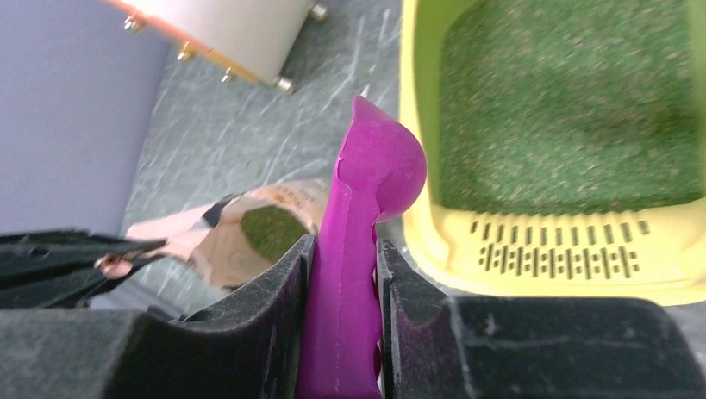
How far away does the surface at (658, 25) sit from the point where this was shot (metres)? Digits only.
0.349

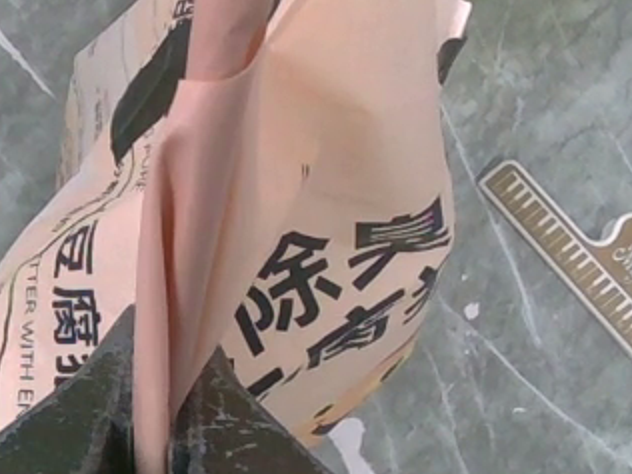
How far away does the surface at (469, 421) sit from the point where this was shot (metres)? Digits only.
0.383

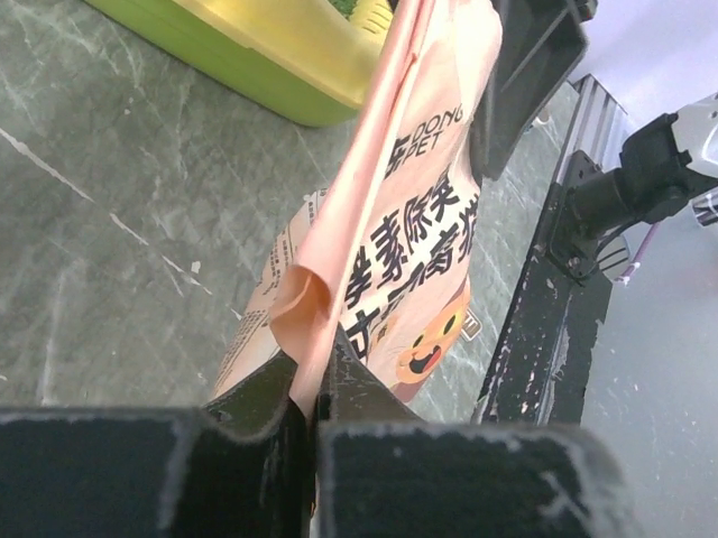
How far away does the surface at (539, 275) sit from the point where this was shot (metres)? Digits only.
0.527

